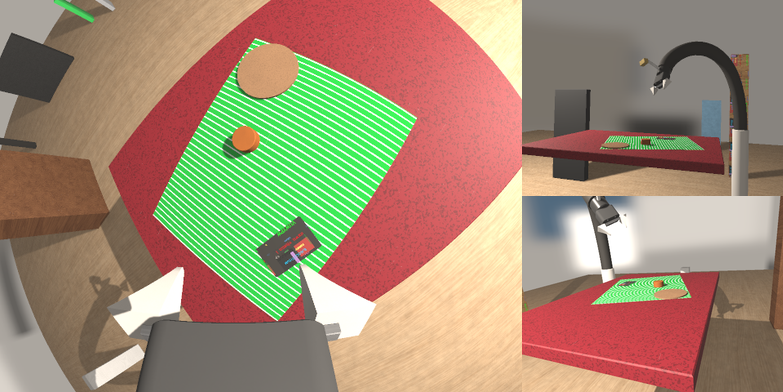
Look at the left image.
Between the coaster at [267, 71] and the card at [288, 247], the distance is 27 centimeters.
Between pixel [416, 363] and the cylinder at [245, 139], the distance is 131 centimeters.
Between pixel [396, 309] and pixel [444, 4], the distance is 161 centimeters.
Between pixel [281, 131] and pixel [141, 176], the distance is 29 centimeters.
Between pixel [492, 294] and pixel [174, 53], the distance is 222 centimeters.
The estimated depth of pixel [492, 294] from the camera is 73 centimeters.
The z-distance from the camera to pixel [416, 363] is 84 centimeters.
